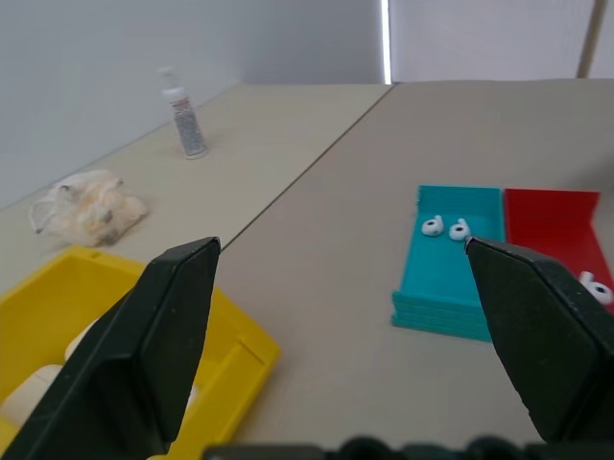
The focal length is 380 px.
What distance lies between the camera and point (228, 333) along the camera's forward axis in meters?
0.222

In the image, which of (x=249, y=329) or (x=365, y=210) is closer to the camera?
(x=249, y=329)

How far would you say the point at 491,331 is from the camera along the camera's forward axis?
88 millimetres

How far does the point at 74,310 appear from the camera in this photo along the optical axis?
0.894 ft

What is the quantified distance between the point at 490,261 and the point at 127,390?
8.0 centimetres

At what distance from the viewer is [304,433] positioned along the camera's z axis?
8.23 inches

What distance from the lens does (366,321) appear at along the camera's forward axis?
0.877 ft

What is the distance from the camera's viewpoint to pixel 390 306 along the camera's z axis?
276 mm

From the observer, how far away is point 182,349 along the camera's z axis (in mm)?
74

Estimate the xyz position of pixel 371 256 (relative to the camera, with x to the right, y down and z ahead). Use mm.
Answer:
(56, 20, 325)

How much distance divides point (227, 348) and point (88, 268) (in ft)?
0.388

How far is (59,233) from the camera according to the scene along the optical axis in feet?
1.283

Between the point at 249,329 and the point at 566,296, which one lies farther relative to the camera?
the point at 249,329

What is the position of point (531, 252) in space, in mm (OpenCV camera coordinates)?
(48, 4, 80)

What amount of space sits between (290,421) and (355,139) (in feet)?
1.355

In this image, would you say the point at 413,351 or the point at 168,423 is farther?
the point at 413,351

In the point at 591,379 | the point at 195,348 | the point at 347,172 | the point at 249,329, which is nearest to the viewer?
the point at 591,379

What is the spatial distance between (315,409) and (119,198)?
322 mm

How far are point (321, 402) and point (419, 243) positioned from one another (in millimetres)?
163

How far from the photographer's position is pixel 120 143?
661 mm

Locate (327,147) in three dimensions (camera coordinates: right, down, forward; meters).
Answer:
(0.030, -0.121, 0.532)

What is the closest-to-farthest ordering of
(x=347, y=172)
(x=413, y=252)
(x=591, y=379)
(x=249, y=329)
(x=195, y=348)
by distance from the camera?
(x=591, y=379) < (x=195, y=348) < (x=249, y=329) < (x=413, y=252) < (x=347, y=172)
